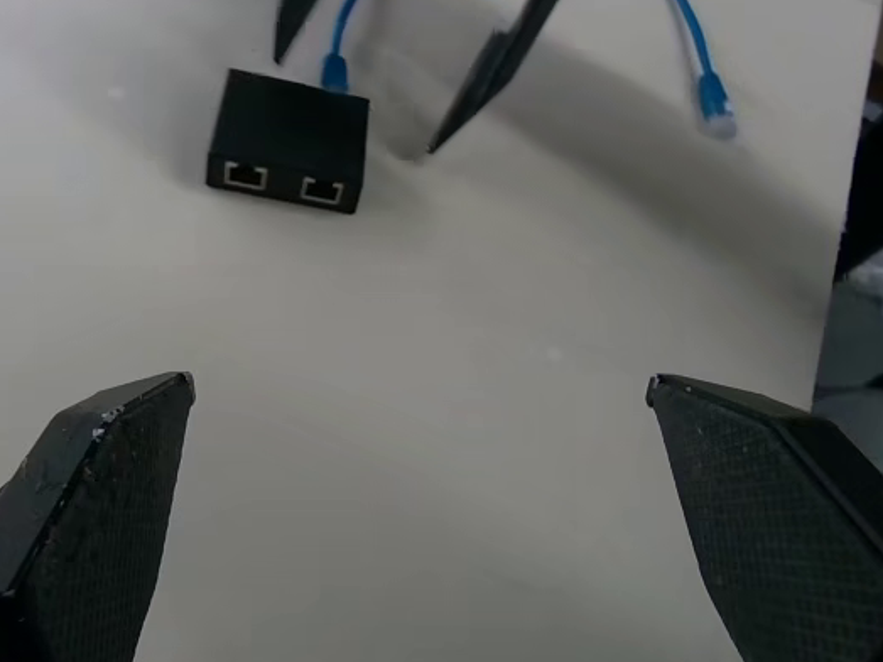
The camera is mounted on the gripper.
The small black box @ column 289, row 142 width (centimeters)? The small black box @ column 289, row 142: about 5.2 cm.
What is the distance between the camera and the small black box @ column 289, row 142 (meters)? Approximately 0.233 m.
